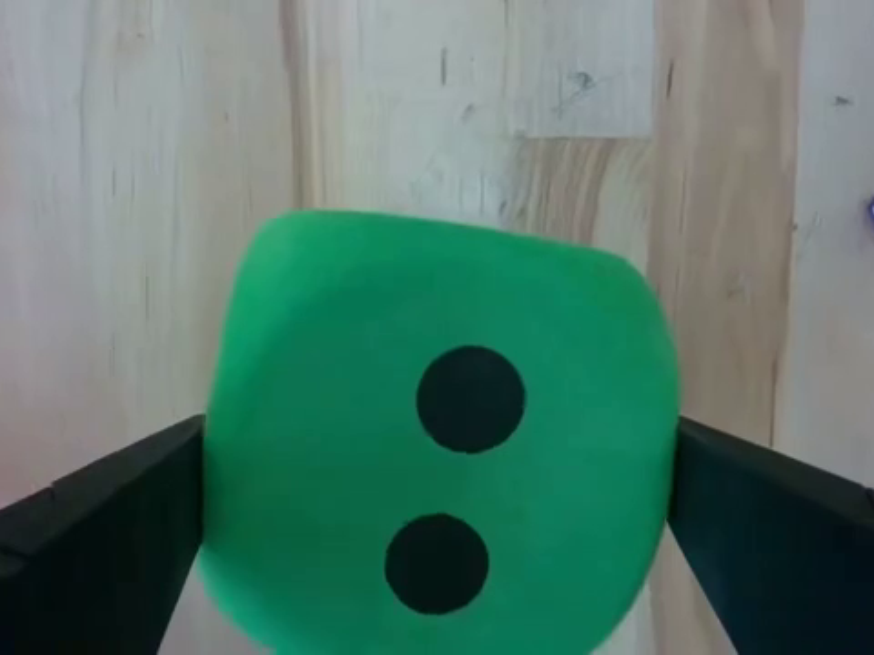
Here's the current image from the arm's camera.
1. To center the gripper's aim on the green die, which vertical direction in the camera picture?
up
